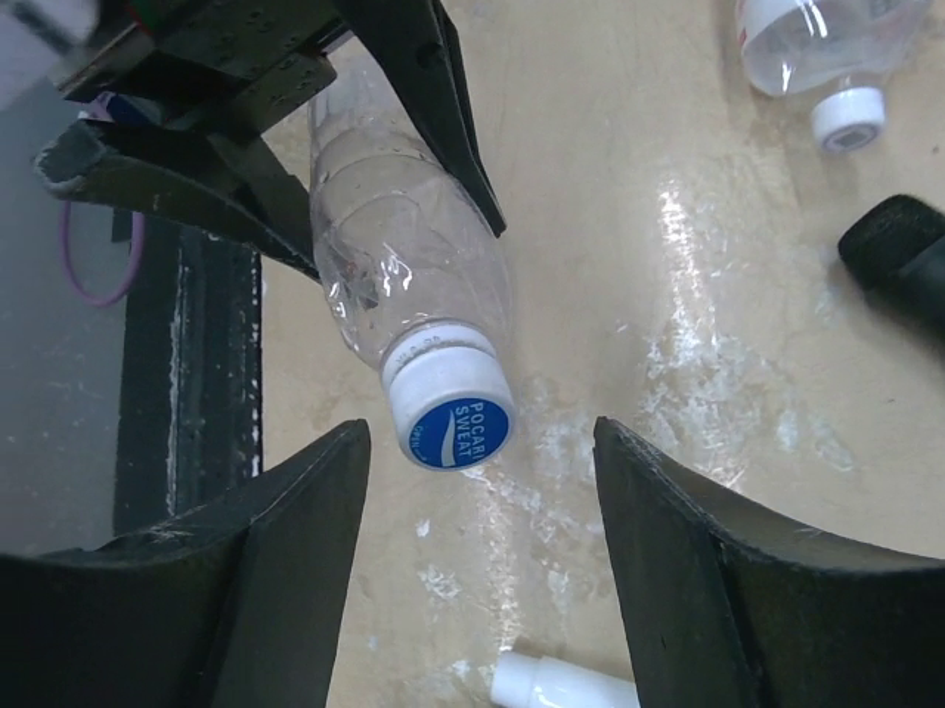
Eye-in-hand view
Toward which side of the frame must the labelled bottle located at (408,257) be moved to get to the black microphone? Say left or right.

right

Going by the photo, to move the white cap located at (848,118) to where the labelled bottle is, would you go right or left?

left

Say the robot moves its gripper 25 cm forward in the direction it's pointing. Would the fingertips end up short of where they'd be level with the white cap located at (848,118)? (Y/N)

N

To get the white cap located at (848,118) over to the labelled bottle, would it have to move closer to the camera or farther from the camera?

closer

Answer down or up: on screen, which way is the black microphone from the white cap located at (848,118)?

down

